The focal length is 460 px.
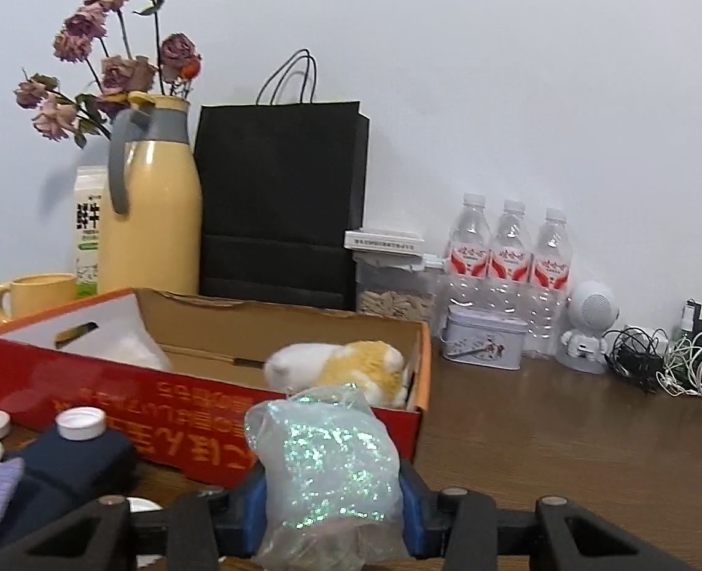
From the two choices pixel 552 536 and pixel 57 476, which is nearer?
pixel 552 536

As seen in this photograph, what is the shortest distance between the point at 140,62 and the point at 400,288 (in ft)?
1.566

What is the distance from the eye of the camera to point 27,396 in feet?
0.842

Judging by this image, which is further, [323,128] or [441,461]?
[323,128]

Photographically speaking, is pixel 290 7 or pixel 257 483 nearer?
pixel 257 483

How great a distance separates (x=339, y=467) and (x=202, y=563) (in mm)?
59

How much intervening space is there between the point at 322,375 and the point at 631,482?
259mm

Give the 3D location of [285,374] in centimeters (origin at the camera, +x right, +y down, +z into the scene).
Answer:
(-5.2, 7.0, 35.6)

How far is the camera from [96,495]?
0.186 metres

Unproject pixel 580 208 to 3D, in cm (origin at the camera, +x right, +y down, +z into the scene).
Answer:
(35.3, -13.1, 64.1)

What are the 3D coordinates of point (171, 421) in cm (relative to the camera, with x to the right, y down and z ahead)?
(-10.3, 7.5, 23.7)

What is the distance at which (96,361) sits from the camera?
23.9 centimetres

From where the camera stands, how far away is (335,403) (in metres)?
0.135

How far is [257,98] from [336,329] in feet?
1.527

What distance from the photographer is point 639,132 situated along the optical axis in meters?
0.605

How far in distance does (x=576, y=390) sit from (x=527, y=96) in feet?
1.458

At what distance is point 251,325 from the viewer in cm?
45.9

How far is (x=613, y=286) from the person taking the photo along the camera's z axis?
0.644 m

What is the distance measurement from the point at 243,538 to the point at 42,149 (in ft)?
3.388

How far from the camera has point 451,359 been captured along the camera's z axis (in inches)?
22.37

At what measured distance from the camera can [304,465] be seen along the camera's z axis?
0.115m

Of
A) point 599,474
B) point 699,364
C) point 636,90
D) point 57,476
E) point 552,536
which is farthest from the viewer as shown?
point 636,90

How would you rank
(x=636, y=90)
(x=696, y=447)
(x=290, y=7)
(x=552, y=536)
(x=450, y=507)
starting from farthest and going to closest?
(x=290, y=7)
(x=636, y=90)
(x=696, y=447)
(x=450, y=507)
(x=552, y=536)
